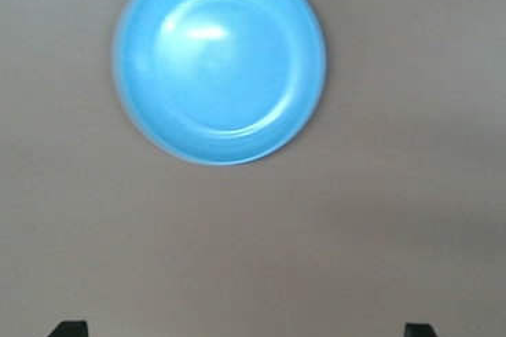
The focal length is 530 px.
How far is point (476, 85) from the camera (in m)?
0.53
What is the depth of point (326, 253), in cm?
56.7
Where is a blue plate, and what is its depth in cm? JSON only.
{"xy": [220, 59], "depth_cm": 52.8}
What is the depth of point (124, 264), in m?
0.57
